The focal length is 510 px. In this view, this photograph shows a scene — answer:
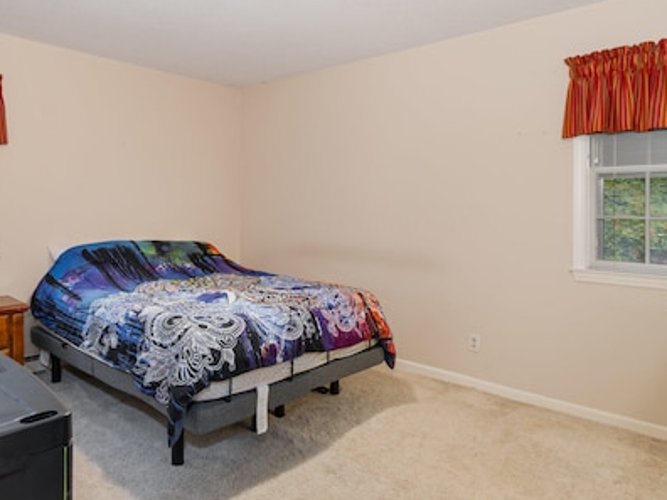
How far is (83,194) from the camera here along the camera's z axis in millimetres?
3741

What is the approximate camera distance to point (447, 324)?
12.5 feet

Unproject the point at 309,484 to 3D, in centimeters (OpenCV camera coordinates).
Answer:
(-12, 104, 235)

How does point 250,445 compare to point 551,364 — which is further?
point 551,364

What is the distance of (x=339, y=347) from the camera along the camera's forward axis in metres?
2.87

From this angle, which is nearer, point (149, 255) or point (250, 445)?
point (250, 445)

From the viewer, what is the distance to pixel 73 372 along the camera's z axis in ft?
11.6

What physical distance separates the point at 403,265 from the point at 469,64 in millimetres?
1503

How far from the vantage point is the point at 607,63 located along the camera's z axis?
10.0 ft

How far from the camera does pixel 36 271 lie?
3.49m

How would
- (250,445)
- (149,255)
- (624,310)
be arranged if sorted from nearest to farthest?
1. (250,445)
2. (624,310)
3. (149,255)

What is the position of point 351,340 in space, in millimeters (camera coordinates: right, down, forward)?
(82, 510, 2958)

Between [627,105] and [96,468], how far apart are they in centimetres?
335

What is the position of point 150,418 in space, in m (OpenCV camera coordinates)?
(-1.07, 0.97, 2.87)

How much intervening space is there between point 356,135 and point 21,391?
3501 millimetres

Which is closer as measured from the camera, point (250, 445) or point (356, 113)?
point (250, 445)

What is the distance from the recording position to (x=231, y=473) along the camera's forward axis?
2371mm

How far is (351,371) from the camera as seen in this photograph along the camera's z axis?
9.88 feet

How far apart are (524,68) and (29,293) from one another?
375 centimetres

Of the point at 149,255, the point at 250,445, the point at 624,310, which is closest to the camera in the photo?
the point at 250,445

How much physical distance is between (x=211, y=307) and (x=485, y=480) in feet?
5.02

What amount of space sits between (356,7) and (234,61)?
137 cm

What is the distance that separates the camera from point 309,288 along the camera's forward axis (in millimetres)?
3251
